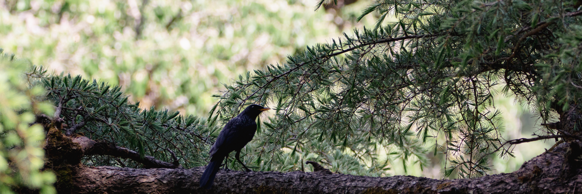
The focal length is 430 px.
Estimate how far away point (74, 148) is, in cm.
104.8
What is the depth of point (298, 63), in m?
1.085
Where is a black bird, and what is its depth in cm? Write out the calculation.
Pixel: (231, 141)
Edges: (200, 186), (258, 105)
Size in the image = √((258 − 200)² + (186 − 105)²) = 100 px
Actual size ≈ 29.0 cm
Distance from the camera = focal length × actual size ÷ size in the image = 430 × 29.0 ÷ 100 = 124.7 cm
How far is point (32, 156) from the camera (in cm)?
76.4
